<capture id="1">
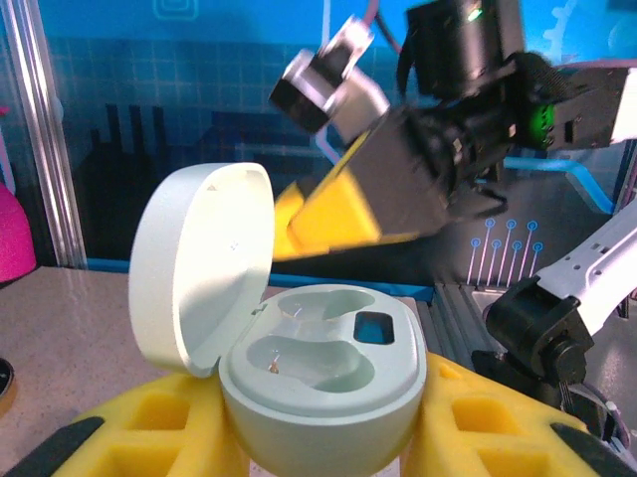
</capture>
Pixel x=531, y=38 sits 0.582 m from the camera.
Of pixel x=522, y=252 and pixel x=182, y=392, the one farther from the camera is pixel x=522, y=252.
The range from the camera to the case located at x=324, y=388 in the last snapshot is 0.067 m.
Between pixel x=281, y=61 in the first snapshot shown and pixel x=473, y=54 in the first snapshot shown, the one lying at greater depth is pixel x=281, y=61 in the first snapshot shown.
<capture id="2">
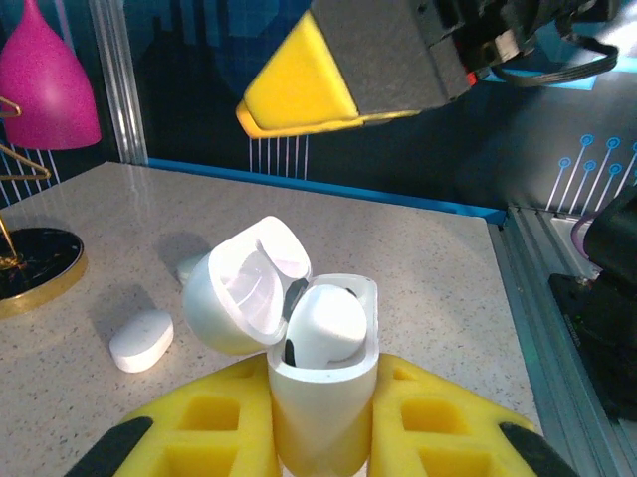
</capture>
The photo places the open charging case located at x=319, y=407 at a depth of 0.065 m.
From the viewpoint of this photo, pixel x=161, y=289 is 0.424 m away.
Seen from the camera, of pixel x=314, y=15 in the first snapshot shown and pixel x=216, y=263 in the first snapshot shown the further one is pixel x=314, y=15 in the first snapshot shown.
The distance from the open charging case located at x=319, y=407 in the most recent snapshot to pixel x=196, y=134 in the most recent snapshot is 0.764 m.
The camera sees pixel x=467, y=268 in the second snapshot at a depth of 0.491 m.
